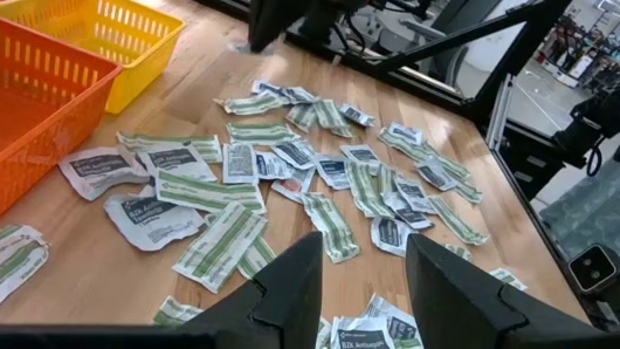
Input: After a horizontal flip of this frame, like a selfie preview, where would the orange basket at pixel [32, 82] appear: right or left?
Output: right
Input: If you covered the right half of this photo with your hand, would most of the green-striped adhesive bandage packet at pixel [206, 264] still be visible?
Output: yes
